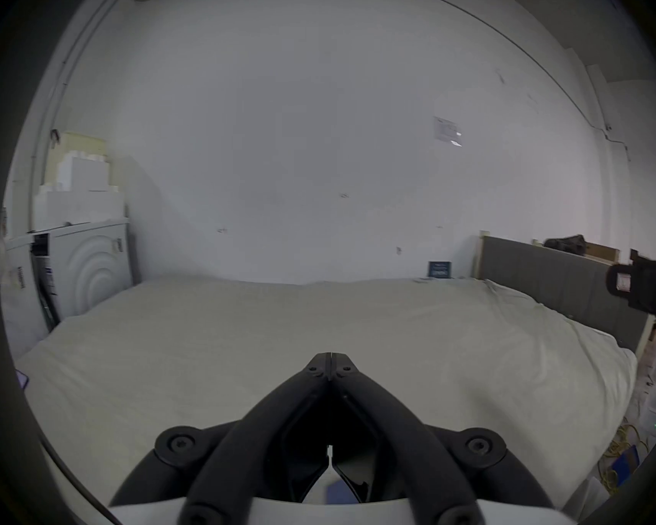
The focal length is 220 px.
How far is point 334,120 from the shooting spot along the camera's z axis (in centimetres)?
101.4

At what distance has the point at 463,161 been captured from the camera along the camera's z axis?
1153 millimetres

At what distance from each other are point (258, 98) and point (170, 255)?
1.016 m

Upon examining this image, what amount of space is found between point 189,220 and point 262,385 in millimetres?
1015

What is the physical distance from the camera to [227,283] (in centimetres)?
102.2

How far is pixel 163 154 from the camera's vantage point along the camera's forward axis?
3.009 ft

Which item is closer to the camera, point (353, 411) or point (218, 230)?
point (353, 411)

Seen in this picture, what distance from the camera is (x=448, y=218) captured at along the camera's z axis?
1.222 meters

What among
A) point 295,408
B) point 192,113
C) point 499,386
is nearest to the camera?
point 295,408

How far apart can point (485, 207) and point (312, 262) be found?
1.253 m

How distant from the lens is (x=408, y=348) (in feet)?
1.809

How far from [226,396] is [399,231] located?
1.137 m

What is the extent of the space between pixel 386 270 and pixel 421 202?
17.96 inches

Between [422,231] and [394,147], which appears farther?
[422,231]

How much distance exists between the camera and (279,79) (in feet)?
2.989

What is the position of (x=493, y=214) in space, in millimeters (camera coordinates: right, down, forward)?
(1203, -351, 1263)

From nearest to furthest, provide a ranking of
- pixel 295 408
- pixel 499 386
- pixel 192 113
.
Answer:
pixel 295 408, pixel 499 386, pixel 192 113

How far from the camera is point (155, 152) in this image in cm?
90.5

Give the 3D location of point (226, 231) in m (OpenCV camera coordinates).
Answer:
(-0.542, -0.163, 1.074)

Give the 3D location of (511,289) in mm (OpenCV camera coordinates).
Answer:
(960, 144, 871)

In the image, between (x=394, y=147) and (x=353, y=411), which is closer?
(x=353, y=411)

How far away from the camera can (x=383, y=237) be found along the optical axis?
3.911ft

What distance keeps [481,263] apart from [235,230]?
4.901 ft
